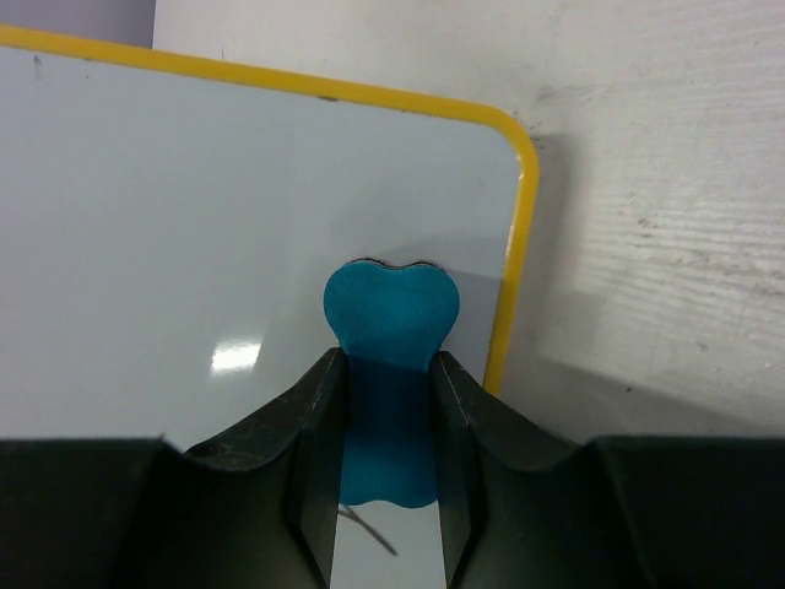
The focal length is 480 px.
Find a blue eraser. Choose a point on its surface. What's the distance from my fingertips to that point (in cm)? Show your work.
Where the fingertips would meet: at (380, 353), depth ≈ 14.9 cm
Blue eraser: at (390, 315), depth ≈ 13.5 cm
Forward = object depth - fingertip depth = 13.5 - 14.9 = -1.4 cm
Right of the fingertips ≈ 0.3 cm
Down from the fingertips ≈ -1.2 cm
Distance = √(forward² + right² + down²) = √((-1.4)² + 0.3² + (-1.2)²) = 1.9 cm
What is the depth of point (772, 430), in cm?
12.2
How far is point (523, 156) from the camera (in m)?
0.15
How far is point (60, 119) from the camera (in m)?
0.15
